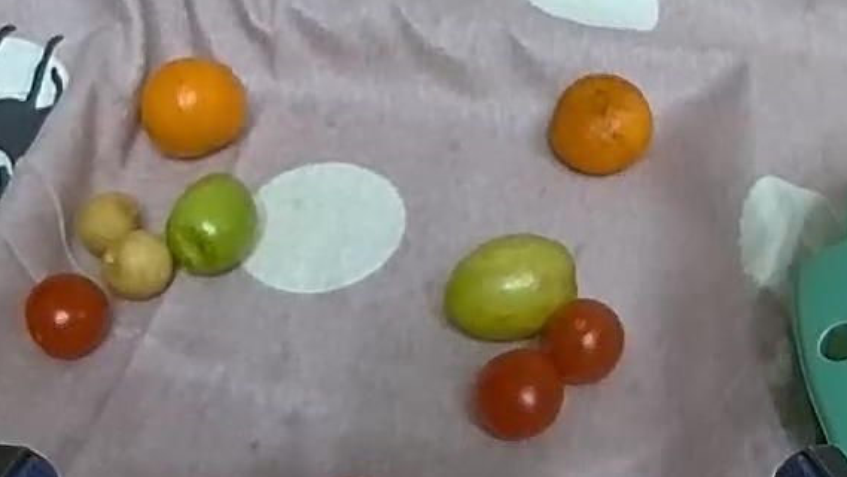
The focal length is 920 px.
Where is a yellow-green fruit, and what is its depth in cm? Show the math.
Position in the image: (509, 286)
Opposite edges: (447, 287), (576, 287)
Size in pixels = 576 - 447 = 129 px
Real size ≈ 4.3 cm
Depth = focal length × real size / size in pixels = 920 × 4.3 / 129 = 30.7 cm
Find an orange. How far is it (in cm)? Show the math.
Position in the image: (600, 131)
Opposite edges: (564, 161), (637, 88)
Size in pixels = √((637 - 564)² + (161 - 88)²) = 103 px
Real size ≈ 4.2 cm
Depth = focal length × real size / size in pixels = 920 × 4.2 / 103 = 37.5 cm
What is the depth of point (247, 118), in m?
0.403
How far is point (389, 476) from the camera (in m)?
0.277
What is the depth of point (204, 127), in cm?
37.2
